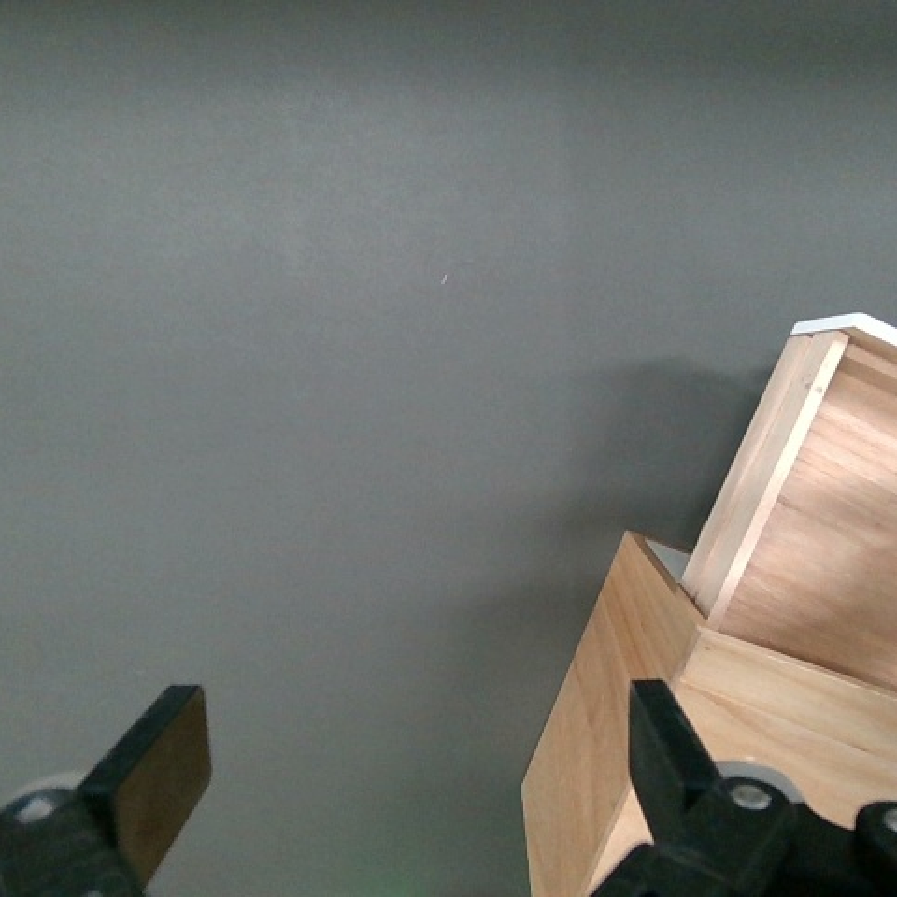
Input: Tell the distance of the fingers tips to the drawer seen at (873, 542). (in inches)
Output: Straight-line range from the fingertips to the drawer seen at (873, 542): 17.2in.
